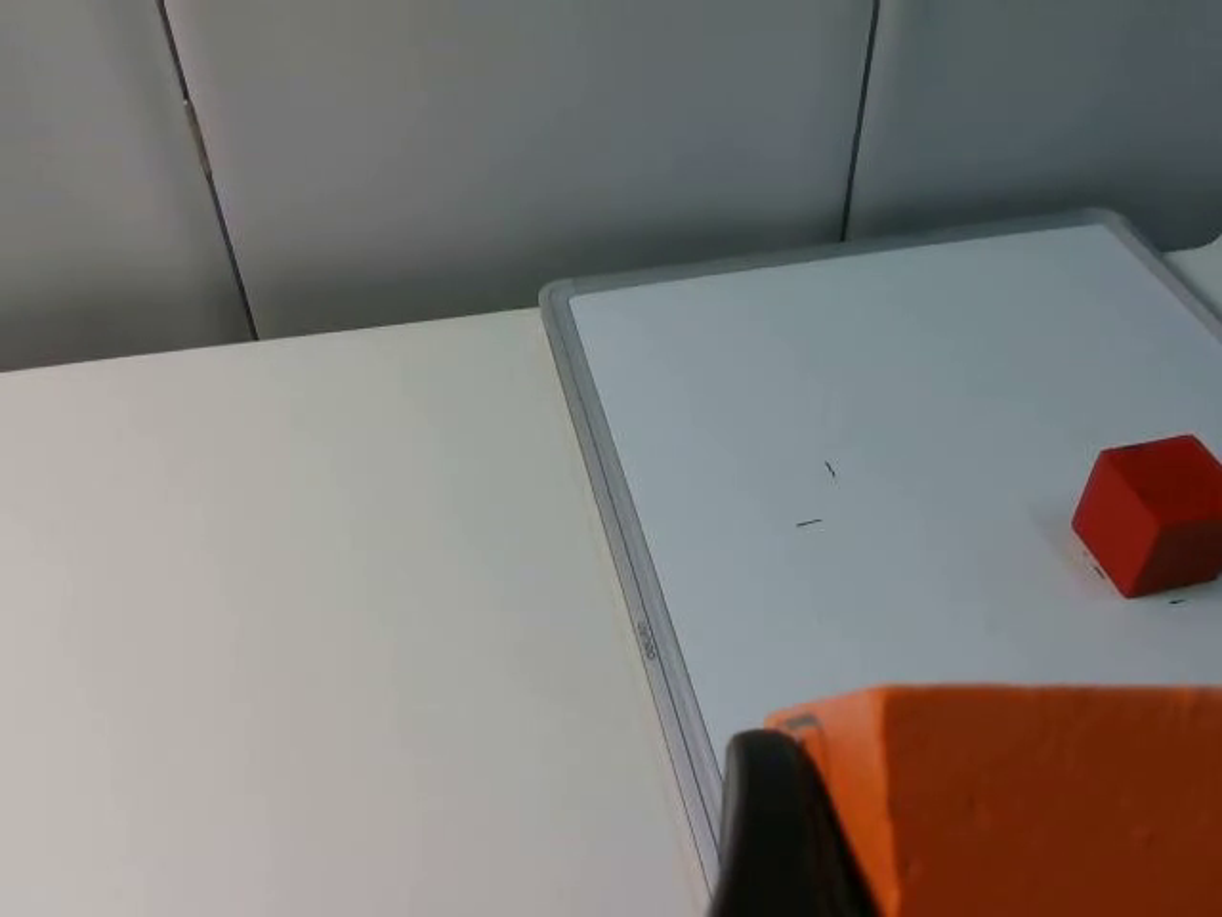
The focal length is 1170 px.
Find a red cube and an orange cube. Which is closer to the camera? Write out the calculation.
Red cube: at (1150, 518), depth ~ 51.4 cm
Orange cube: at (1041, 784), depth ~ 9.8 cm
Depths: 9.8 < 51.4
Answer: orange cube
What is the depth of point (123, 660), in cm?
54.0
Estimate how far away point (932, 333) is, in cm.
69.8
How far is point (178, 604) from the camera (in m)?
0.564
